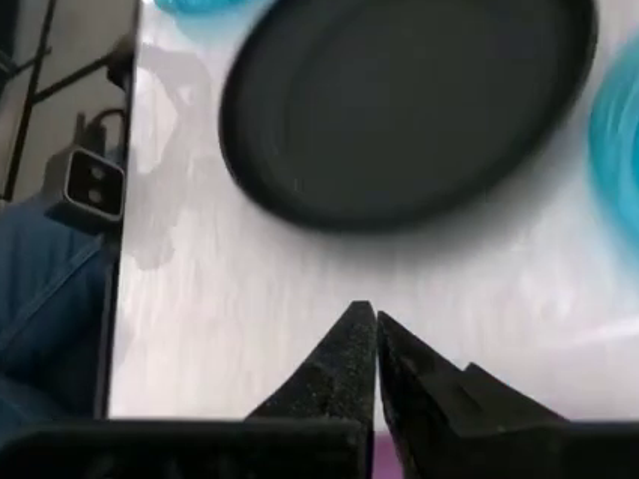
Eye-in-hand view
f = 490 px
**Question:** depth from camera for the surface at (x=253, y=207)
(A) 0.445 m (B) 1.054 m (C) 0.685 m (D) 0.289 m
**Answer:** D

**Question:** depth from camera for the surface at (x=127, y=362)
(A) 0.669 m (B) 0.297 m (C) 0.198 m (D) 0.446 m
**Answer:** B

**Question:** depth from camera for the surface at (x=217, y=168)
(A) 0.728 m (B) 0.479 m (C) 0.315 m
**Answer:** C

**Question:** depth from camera for the surface at (x=8, y=14)
(A) 3.909 m (B) 1.979 m
**Answer:** B

